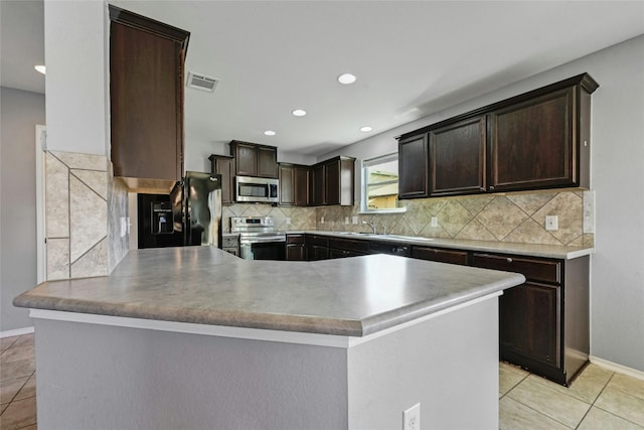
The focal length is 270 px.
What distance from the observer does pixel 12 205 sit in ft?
8.63

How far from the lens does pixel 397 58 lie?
2166 millimetres

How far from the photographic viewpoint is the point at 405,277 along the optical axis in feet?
3.42

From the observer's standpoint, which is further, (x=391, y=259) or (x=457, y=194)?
(x=457, y=194)

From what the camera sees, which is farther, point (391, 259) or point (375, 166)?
point (375, 166)

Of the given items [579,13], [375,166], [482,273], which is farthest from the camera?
[375,166]

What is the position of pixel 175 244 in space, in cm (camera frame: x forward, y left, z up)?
(362, 194, -39)

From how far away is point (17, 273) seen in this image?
104 inches

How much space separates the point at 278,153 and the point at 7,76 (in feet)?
11.3

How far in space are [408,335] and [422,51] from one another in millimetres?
2079

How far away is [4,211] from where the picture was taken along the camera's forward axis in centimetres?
260

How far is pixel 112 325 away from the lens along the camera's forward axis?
2.75ft

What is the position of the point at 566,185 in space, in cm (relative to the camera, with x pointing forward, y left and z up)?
(198, -177, 21)

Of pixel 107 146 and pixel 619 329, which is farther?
pixel 619 329

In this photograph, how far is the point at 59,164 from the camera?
3.32 ft

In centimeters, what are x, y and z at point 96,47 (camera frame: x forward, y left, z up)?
(109, 90, 67)

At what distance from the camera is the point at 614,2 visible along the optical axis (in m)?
1.61

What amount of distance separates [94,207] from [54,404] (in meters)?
0.66

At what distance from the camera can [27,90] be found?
2654 mm

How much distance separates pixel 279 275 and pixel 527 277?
74.5 inches

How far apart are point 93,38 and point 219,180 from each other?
3020 mm

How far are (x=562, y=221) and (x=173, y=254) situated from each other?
9.82ft

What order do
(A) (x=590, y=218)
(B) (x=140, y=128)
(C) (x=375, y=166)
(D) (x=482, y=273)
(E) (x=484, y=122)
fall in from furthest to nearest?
(C) (x=375, y=166) → (E) (x=484, y=122) → (A) (x=590, y=218) → (B) (x=140, y=128) → (D) (x=482, y=273)
